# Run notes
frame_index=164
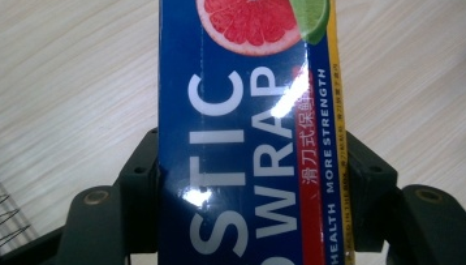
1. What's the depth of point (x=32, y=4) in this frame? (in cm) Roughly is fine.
Estimated at 23 centimetres.
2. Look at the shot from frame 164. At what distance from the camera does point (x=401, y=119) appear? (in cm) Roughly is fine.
Approximately 29 centimetres.
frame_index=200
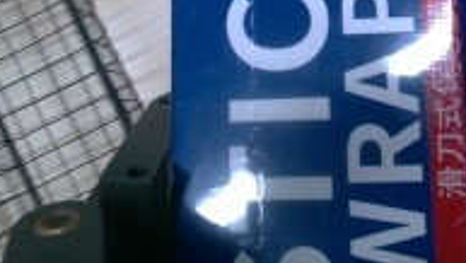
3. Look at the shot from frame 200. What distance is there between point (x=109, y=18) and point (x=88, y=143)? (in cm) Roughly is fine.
7 centimetres or so.
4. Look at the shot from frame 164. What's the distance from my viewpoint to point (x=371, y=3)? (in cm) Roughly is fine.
29 centimetres or so.
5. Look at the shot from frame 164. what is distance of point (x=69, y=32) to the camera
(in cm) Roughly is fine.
24 centimetres from the camera.
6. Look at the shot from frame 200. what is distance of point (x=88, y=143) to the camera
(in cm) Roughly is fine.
Maybe 30 centimetres.
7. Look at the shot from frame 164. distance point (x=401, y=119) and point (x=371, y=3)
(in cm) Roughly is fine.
Best guess: 12 centimetres.
